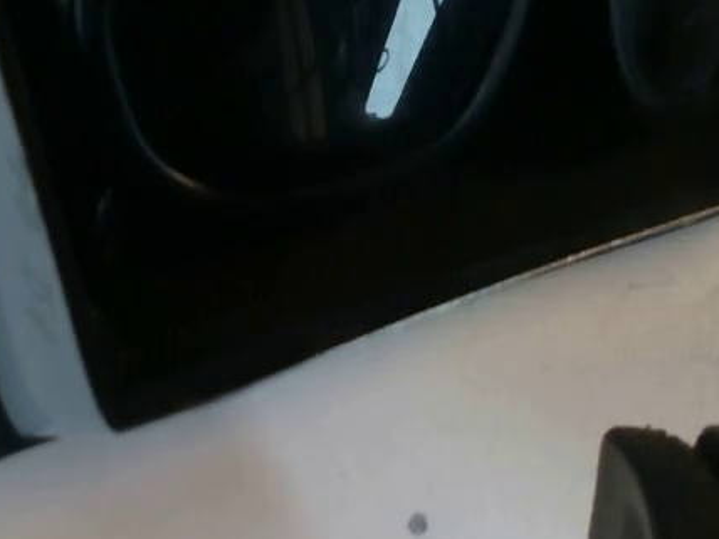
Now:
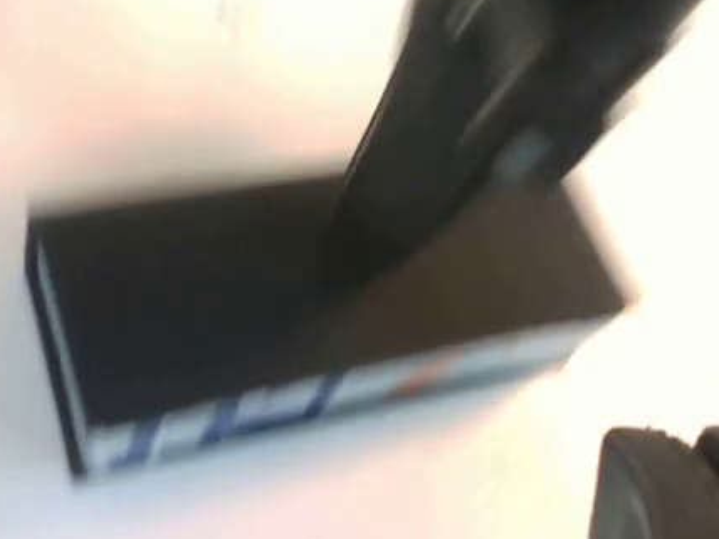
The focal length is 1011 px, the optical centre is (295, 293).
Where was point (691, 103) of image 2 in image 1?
out of view
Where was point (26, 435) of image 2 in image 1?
out of view
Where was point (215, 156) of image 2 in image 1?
out of view
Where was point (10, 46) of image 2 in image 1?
out of view
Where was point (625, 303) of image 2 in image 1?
out of view
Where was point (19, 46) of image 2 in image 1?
out of view
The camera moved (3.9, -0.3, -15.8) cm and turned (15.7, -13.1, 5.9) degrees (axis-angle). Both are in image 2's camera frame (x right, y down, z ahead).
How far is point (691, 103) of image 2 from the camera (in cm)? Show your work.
Match in image 1: out of view, so can't triangulate
Depth ~ 40.9 cm
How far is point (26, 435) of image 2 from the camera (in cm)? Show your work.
Match in image 1: out of view, so can't triangulate
Depth ~ 30.6 cm
